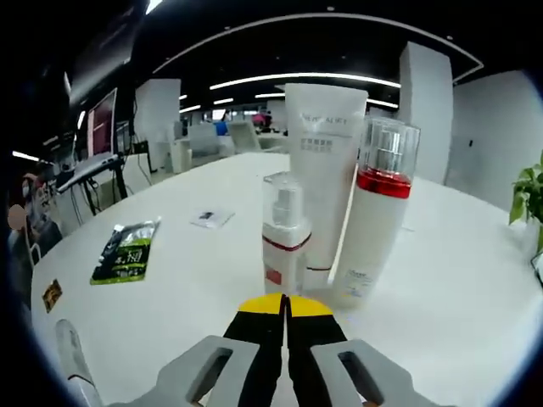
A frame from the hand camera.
**Question:** I want the one farther from the camera, the red collar at (383,184) or the small card at (210,218). Tell me briefly.
**Answer:** That's the small card.

**Question:** For this image, determine the depth of the tall white tube at (323,170). No need to be exact. Tell me briefly.
**Answer:** Roughly 12 centimetres from the viewpoint.

**Question:** which of the point at (270,86) and the point at (194,243) does the camera see from farther away
Tell me briefly.
**Answer:** The point at (270,86) is the farther one.

**Question:** What is the distance between the camera and the point at (204,313)? No need to be exact. Tell me briefly.
**Answer:** Looks like 14 centimetres.

**Question:** Compute the depth of the point at (210,211) in camera coordinates. No need to be exact. Tell me briefly.
**Answer:** Roughly 33 centimetres from the viewpoint.

**Question:** From this vantage point, how far off is the point at (375,140)? No need to be exact. Tell me briefly.
**Answer:** Around 10 centimetres.

**Question:** please estimate depth for the point at (224,145)
No need to be exact. Tell me briefly.
**Answer:** Estimated at 233 centimetres.

